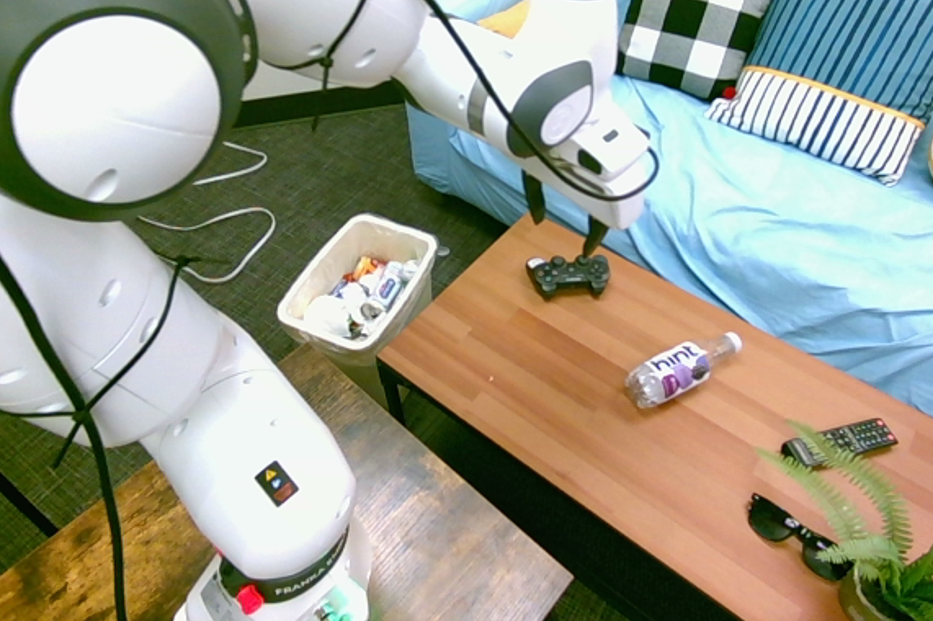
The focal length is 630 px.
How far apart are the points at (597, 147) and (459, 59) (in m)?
0.17
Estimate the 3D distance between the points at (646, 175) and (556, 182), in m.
0.12
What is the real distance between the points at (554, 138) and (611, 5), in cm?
13.1
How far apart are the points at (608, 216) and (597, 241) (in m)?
0.07
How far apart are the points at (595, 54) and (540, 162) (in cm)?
19.2
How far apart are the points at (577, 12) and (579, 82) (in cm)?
6.1
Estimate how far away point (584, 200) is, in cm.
72.7
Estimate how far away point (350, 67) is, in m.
0.37
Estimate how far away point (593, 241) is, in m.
0.77
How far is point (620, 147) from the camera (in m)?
0.65
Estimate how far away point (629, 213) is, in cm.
68.5
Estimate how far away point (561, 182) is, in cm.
74.3
